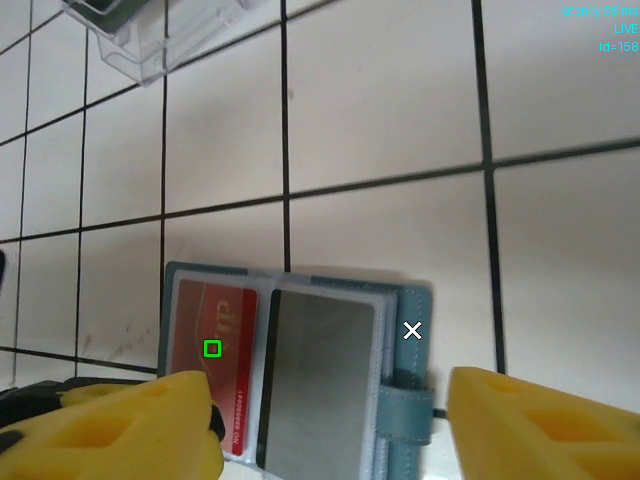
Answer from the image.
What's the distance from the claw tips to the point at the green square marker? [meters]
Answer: 0.133
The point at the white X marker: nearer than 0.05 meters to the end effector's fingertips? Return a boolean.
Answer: false
